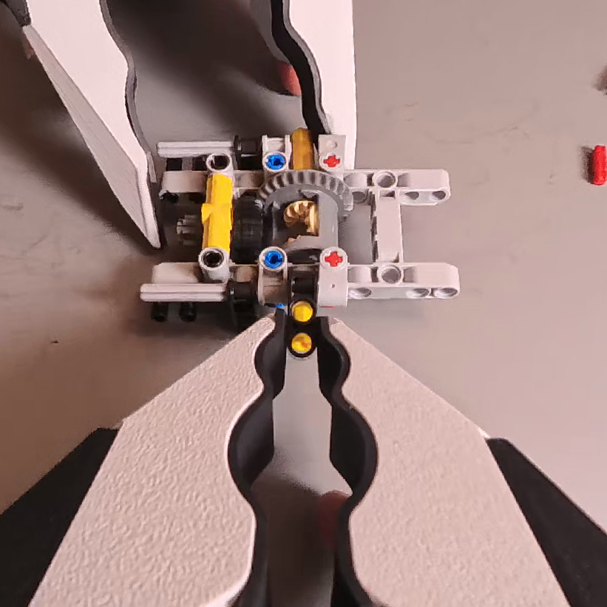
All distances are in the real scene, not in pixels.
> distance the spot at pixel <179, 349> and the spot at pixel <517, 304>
0.105 m
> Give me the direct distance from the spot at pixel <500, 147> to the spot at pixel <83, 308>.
0.153 m
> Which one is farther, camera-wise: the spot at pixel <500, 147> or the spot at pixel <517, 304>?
The spot at pixel <500, 147>
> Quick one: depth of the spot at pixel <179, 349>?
0.174 m
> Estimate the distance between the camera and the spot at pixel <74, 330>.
0.176 m
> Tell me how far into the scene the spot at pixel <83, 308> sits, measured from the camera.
0.180 m
